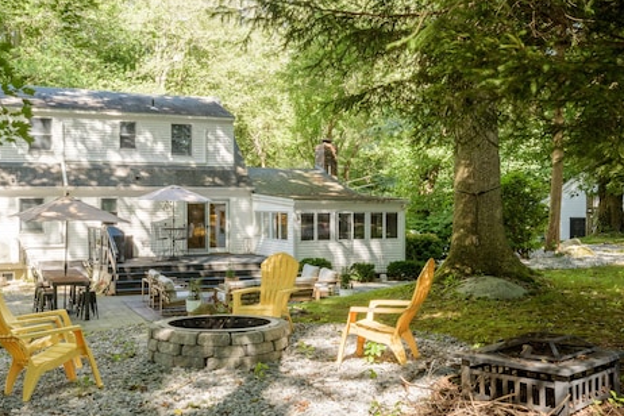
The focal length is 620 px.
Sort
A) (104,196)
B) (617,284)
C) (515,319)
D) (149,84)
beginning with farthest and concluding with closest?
(149,84) → (104,196) → (617,284) → (515,319)

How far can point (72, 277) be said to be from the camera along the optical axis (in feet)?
37.9

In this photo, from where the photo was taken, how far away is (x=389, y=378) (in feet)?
19.2

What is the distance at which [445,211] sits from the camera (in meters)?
22.5

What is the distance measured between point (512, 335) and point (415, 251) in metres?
13.4

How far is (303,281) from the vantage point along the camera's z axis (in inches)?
537

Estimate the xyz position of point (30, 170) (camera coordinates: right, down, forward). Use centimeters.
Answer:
(-845, -111, 1837)

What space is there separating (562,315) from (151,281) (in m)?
7.81

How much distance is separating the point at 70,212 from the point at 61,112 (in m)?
7.62

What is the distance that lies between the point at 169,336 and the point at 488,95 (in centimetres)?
398

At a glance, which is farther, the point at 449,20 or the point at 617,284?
the point at 617,284

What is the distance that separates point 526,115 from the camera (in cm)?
594

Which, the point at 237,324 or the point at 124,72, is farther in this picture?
the point at 124,72

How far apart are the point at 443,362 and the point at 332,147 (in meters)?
19.7

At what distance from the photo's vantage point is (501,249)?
1100 centimetres

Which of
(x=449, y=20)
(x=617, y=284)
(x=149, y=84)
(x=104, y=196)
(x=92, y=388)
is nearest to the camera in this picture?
(x=449, y=20)

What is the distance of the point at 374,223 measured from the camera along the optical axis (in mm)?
19972

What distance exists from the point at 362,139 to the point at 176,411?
28133 mm

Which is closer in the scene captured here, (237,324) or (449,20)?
(449,20)

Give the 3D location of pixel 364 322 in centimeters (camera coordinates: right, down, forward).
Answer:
(55, 122, 672)

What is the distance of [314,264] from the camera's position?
17613 mm

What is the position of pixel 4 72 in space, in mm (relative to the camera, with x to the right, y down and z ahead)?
(-2385, -1054, 4726)

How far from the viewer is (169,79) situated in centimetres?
2882
